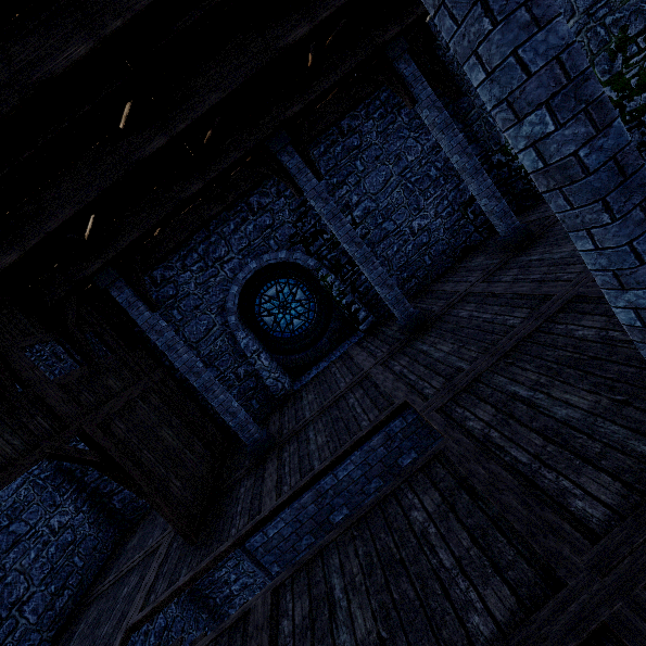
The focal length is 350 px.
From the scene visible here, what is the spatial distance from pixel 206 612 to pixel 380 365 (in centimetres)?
1016

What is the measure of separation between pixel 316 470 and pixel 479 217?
926 cm

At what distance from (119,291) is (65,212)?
9.00ft

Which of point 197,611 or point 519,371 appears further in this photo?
point 197,611

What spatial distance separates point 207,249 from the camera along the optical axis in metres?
10.2

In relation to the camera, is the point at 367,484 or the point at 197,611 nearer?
the point at 367,484

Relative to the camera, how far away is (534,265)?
22.8ft

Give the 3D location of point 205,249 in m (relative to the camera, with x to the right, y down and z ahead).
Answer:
(-3.44, -2.17, 10.21)

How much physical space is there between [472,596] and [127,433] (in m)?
6.57

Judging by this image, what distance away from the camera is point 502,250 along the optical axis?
8.96 metres

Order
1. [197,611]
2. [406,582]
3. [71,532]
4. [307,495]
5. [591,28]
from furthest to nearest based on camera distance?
1. [197,611]
2. [71,532]
3. [591,28]
4. [307,495]
5. [406,582]

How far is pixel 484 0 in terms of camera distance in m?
1.72

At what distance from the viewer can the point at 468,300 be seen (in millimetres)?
7749

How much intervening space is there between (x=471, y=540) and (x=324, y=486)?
10.2ft

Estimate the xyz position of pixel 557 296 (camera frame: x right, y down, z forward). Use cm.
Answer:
(365, -41, 538)

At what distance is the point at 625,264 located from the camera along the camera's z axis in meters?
2.03

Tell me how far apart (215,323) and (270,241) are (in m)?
2.95

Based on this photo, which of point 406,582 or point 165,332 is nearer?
point 406,582

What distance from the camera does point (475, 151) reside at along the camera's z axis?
10648 millimetres

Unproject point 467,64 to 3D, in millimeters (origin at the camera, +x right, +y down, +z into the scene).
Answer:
(842, -1508, 2009)

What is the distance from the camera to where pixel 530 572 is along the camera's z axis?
260cm

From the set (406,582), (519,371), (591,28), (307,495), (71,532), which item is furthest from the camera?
(71,532)

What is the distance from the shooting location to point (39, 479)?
9.55 m
